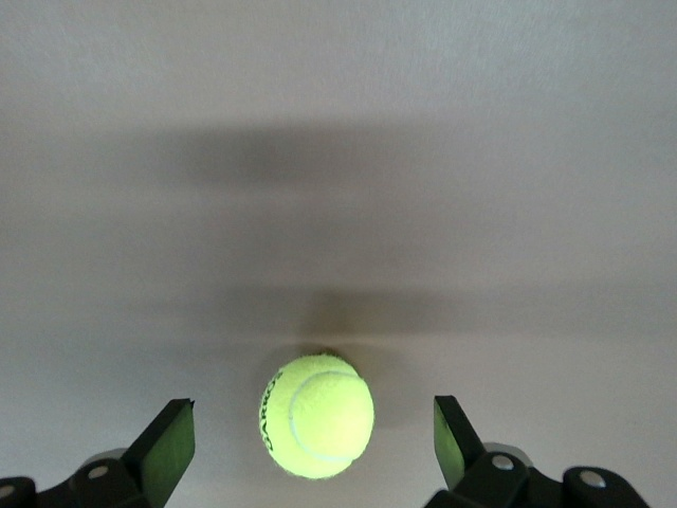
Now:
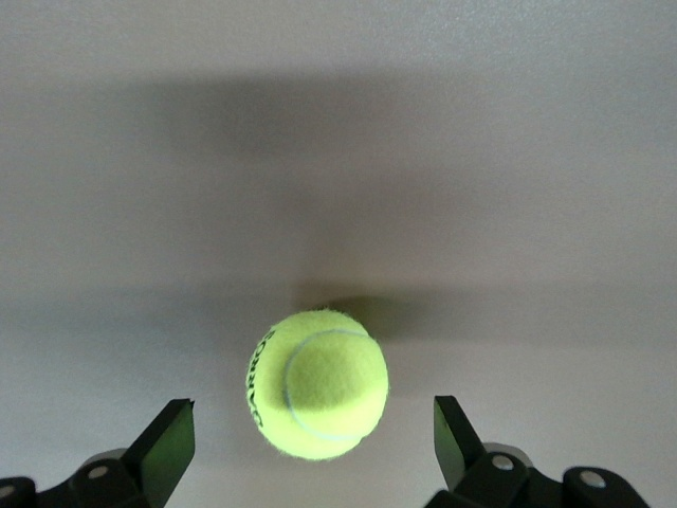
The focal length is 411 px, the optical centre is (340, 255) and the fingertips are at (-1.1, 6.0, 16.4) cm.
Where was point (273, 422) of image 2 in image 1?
[281, 447]
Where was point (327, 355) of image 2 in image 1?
[324, 392]
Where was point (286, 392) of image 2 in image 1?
[291, 422]
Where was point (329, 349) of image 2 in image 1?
[325, 387]
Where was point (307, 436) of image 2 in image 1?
[308, 457]
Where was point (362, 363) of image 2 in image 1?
[352, 398]
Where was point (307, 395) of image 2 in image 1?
[308, 424]
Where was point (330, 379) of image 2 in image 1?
[326, 412]
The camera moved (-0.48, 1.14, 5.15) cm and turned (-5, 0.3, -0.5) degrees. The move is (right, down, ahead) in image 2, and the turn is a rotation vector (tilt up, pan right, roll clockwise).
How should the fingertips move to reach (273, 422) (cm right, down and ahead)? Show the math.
In image 1: (281, 447)
Lens distortion: small
With the camera's turn undone = (281, 447) rotated by (5, -0.3, 0.5) degrees = (279, 405)
Parallax in y = 405 − 422 = -17 px
Pixels from centre = 405 − 255 = 150 px
Depth = (focal length × move down − pixels from centre × move ahead) ÷ parallax = (411 × 1.14 − 150 × 5.15) ÷ (-17) = (468.54 − 772.5) ÷ (-17) = -303.96 ÷ (-17) = 17.9 cm
Right of the camera = (x − centre x) × depth ÷ focal length = (273 − 340) × 17.9 ÷ 411 = -2.9 cm
Down from the camera = (y − centre y) × depth ÷ focal length = (422 − 255) × 17.9 ÷ 411 = 7.3 cm
From the fingertips = (right, down, depth) − fingertips = (-2.9, 7.3, 17.9) − (-1.1, 6.0, 16.4) = (-1.8, 1.3, 1.5) cm
Is that point where the fingertips would close? maybe
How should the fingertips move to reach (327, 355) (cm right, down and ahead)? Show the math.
In image 1: (324, 392)
Lens distortion: small
With the camera's turn undone = (324, 392) rotated by (5, -0.3, 0.5) degrees = (321, 353)
Parallax in x = 321 − 327 = -6 px, too small to triangulate
Estimated depth ≈ 17.1 cm
Right of the camera = (x − centre x) × depth ÷ focal length = (327 − 340) × 17.1 ÷ 411 = -0.5 cm
Down from the camera = (y − centre y) × depth ÷ focal length = (355 − 255) × 17.1 ÷ 411 = 4.2 cm
From the fingertips = (right, down, depth) − fingertips = (-0.5, 4.2, 17.1) − (-1.1, 6.0, 16.4) = (0.6, -1.8, 0.7) cm
Is that point where the fingertips would close? maybe
